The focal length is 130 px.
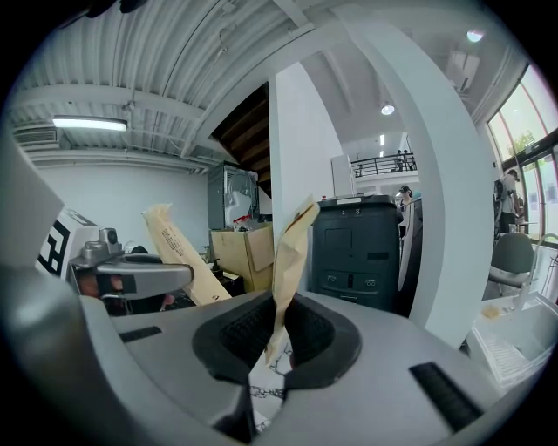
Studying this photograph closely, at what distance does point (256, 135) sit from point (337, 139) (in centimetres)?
203.9

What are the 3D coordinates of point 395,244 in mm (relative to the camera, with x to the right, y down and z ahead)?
(620, 114, 582)

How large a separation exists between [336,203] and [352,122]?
5497 mm

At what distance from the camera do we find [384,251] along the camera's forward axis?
0.591 meters

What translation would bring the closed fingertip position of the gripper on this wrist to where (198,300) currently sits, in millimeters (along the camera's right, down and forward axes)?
(-95, 42, 25)

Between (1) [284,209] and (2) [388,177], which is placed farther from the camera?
(2) [388,177]

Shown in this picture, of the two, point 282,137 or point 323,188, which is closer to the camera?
point 282,137

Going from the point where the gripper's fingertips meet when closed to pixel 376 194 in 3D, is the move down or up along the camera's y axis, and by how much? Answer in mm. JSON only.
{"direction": "up", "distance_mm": 196}

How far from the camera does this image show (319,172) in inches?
56.84

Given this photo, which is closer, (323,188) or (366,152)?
(323,188)

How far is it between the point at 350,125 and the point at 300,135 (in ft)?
15.846

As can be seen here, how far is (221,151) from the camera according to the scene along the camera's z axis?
90.16 inches

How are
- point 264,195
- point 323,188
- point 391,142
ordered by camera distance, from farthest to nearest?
point 391,142 → point 264,195 → point 323,188

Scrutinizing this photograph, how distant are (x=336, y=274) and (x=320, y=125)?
206.1 cm

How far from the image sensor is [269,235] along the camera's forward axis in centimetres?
92.2

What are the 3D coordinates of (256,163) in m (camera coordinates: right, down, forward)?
(-0.465, -1.131, 2.322)

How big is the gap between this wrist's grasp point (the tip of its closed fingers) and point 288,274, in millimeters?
29

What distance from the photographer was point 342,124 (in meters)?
4.064

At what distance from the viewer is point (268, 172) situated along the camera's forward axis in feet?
8.032

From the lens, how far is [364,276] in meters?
0.643

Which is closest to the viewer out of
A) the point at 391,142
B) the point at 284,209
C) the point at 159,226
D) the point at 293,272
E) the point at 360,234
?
the point at 293,272

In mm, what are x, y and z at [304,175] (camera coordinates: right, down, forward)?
(209, -434, 1140)

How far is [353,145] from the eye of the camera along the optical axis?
187.26 inches

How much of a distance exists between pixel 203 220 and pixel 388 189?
6.437 m

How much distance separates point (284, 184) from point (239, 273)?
2.329ft

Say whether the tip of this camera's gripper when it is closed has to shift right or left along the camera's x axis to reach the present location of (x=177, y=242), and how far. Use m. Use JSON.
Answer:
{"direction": "left", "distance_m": 0.113}

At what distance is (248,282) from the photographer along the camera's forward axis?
0.851 meters
